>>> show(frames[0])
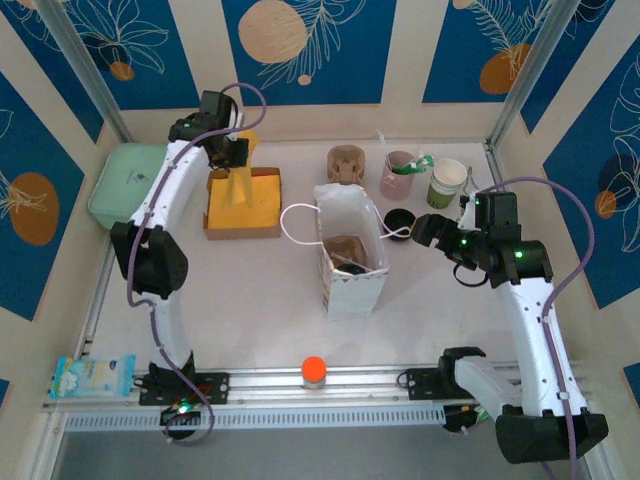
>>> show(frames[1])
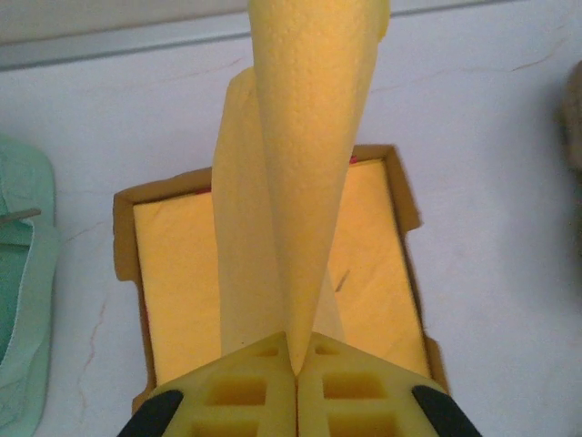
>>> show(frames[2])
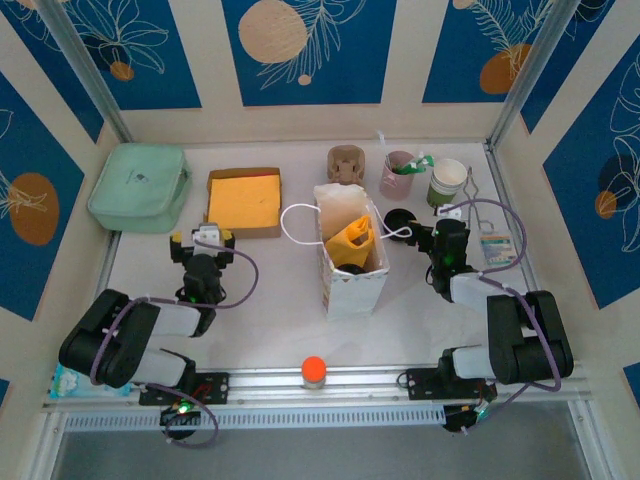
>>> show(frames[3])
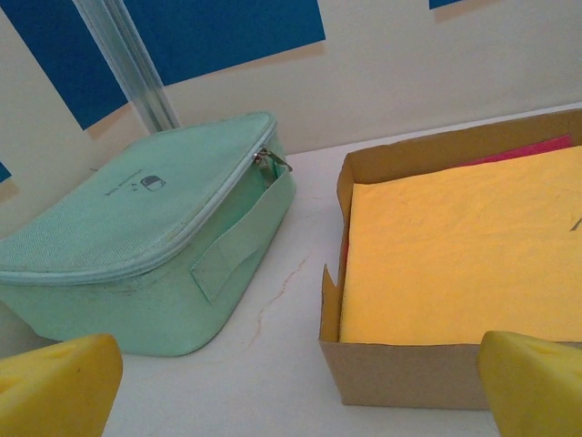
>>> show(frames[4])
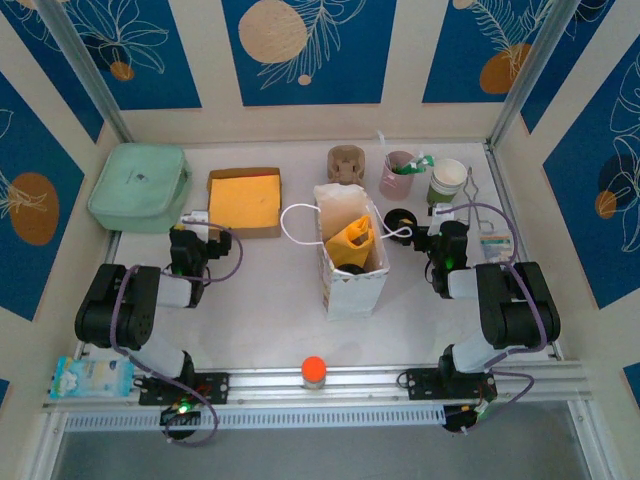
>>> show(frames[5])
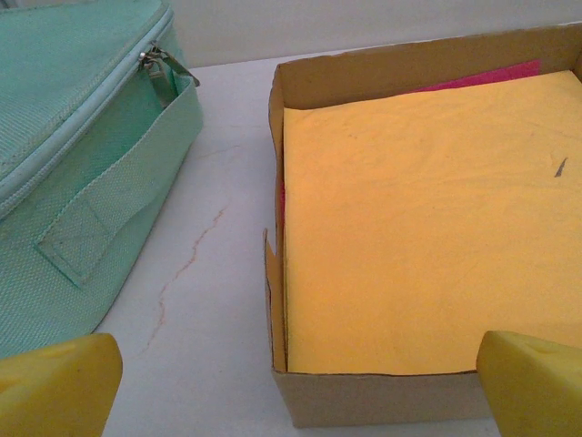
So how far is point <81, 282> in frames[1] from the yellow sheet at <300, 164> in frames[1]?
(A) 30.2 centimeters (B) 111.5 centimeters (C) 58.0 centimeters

(A)

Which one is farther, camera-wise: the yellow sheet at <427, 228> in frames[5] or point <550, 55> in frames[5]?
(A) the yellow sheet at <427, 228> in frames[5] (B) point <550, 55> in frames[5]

(B)

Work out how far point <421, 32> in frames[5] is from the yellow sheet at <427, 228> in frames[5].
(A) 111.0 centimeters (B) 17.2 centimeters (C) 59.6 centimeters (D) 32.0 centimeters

(D)

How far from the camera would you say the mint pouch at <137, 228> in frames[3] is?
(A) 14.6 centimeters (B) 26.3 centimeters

(B)

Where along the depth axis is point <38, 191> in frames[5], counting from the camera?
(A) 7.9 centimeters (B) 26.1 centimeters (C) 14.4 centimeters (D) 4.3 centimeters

(C)

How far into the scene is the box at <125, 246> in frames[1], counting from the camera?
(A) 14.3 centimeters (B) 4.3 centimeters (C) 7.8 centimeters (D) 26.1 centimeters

(D)

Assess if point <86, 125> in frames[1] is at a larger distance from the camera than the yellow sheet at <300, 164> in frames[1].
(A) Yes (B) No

(A)

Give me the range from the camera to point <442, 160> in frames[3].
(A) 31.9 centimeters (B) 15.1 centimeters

(A)

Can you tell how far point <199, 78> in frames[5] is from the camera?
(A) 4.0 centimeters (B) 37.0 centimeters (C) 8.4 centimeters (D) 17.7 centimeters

(B)

